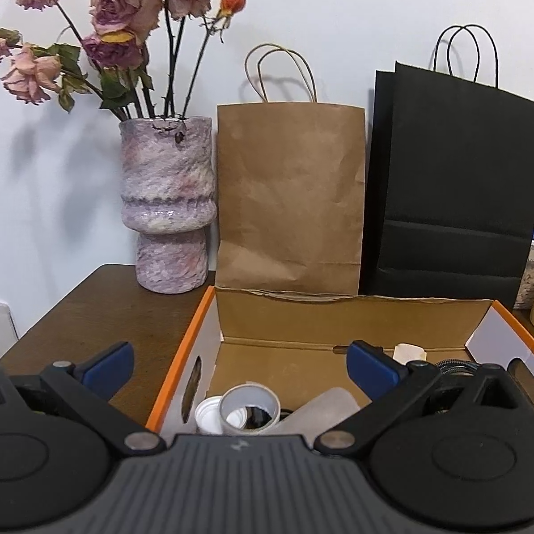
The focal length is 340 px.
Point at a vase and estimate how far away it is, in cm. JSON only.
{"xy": [169, 181], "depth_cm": 39.0}
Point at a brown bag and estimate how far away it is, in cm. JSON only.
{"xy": [291, 161], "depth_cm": 42.2}
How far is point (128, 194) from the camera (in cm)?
40.7
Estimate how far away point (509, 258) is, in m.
0.364
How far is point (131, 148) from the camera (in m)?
0.382
